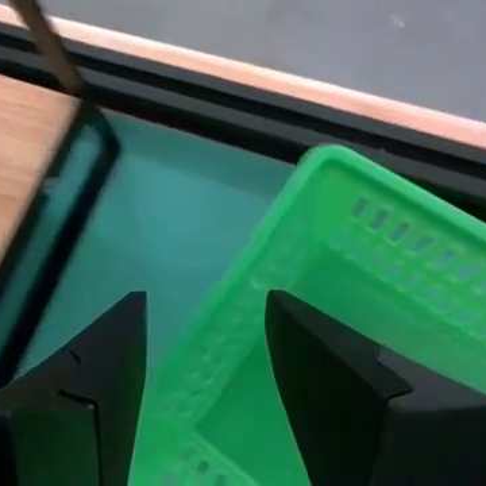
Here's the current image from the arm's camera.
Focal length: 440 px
* **lateral correction for the green basket at (x=394, y=311):** right
* **the green basket at (x=394, y=311) depth along approach from the fingertips:** 0.05 m
